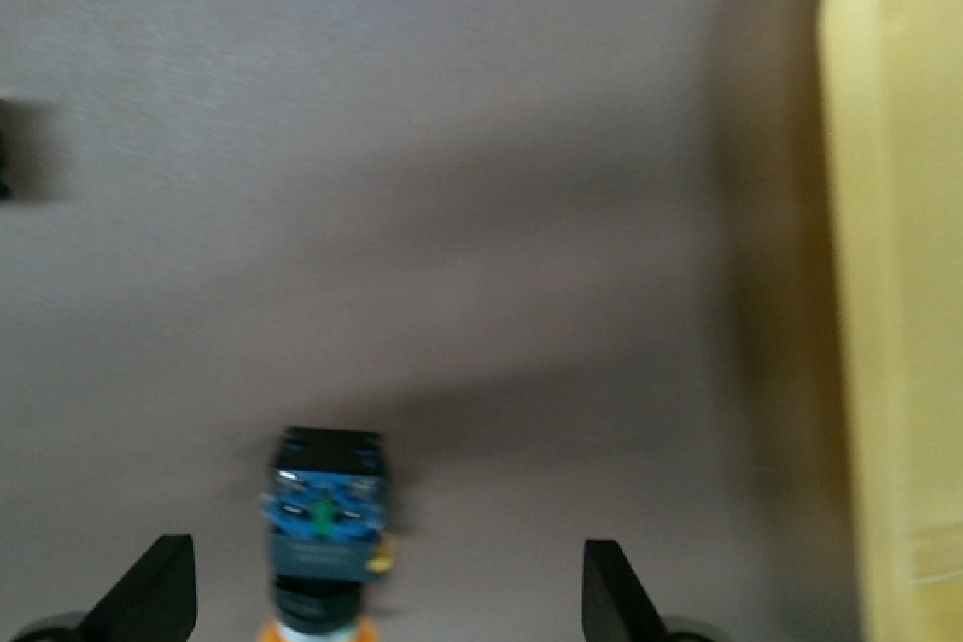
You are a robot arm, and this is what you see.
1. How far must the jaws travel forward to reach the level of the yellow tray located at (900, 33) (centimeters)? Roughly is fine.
~4 cm
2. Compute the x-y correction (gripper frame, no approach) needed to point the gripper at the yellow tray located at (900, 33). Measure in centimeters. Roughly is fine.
15 cm to the right; 14 cm up
